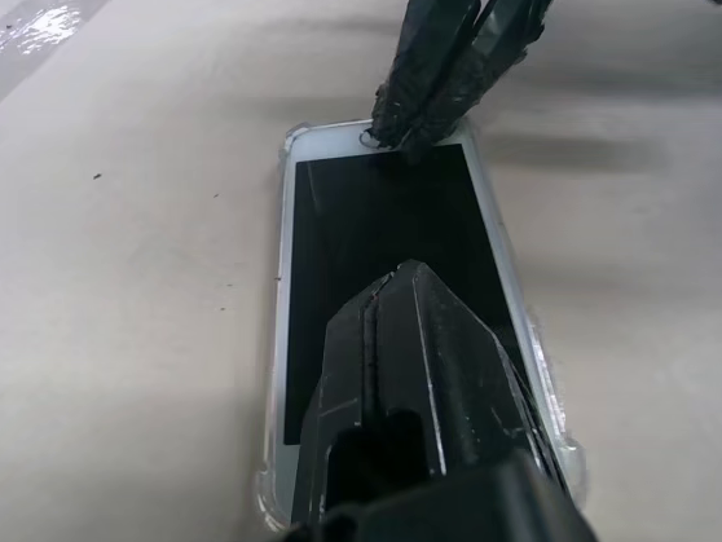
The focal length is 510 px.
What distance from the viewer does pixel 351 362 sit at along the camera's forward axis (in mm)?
71

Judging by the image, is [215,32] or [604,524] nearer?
[604,524]

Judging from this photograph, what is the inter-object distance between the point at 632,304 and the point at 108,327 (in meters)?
0.132

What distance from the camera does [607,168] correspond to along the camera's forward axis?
15.3 cm

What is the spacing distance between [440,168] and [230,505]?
10.2cm

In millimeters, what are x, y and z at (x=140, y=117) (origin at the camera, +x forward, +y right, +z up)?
(185, -80, 56)

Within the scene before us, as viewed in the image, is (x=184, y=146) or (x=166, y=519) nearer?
(x=166, y=519)

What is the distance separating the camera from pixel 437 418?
5.9 cm

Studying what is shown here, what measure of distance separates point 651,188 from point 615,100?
0.133 feet

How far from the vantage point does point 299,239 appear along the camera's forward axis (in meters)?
0.132

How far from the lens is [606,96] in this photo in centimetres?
17.2

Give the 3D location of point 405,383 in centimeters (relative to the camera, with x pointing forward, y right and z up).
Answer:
(6.5, 0.6, -1.4)

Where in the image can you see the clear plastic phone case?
[284,166]

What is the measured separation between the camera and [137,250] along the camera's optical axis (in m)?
0.146

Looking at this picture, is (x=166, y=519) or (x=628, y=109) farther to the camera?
(x=628, y=109)

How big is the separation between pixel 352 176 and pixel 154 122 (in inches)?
3.28

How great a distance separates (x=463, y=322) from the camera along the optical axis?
0.073m

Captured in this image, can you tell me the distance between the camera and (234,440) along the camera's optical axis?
0.109m
